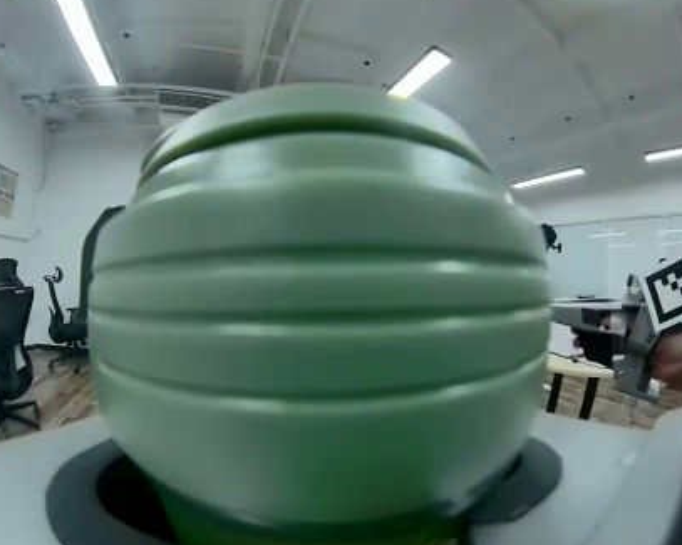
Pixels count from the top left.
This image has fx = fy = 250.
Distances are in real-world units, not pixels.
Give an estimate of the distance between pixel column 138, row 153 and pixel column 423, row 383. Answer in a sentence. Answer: Between pixel column 138, row 153 and pixel column 423, row 383, the distance is 398.6 centimetres.
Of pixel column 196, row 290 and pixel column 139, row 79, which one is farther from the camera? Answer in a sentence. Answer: Of pixel column 139, row 79 and pixel column 196, row 290, the more remote from the camera is pixel column 139, row 79.
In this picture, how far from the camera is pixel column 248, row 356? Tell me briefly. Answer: Pixel column 248, row 356 is at a depth of 8.2 centimetres.
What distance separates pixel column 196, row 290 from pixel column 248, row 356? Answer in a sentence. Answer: The real-world distance between pixel column 196, row 290 and pixel column 248, row 356 is approximately 3.2 centimetres.
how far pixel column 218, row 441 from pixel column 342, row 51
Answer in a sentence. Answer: From pixel column 218, row 441 to pixel column 342, row 51 it is 334.5 centimetres.
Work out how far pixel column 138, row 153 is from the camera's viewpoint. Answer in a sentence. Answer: Pixel column 138, row 153 appears at a camera distance of 255.6 centimetres.
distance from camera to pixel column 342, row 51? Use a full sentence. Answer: The distance from the camera to pixel column 342, row 51 comes out to 228.3 centimetres.
